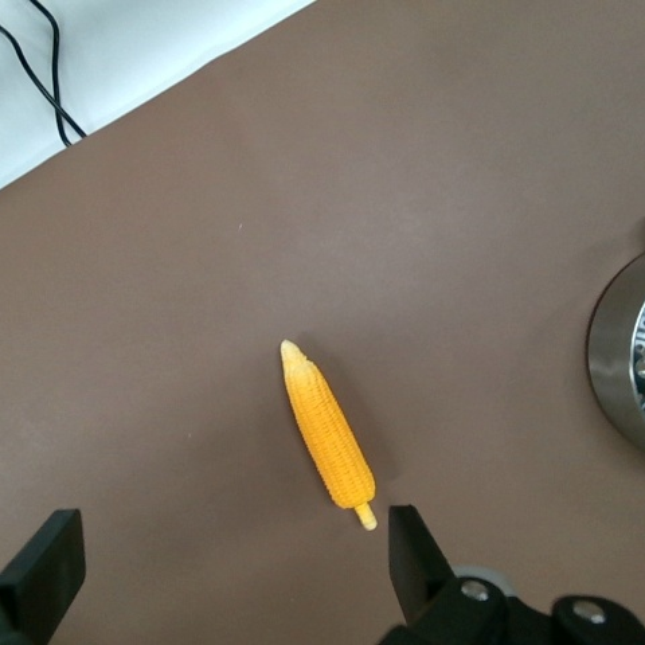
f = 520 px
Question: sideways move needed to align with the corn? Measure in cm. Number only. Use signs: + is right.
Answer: 7.1

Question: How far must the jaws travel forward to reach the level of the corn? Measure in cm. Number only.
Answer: 34.3

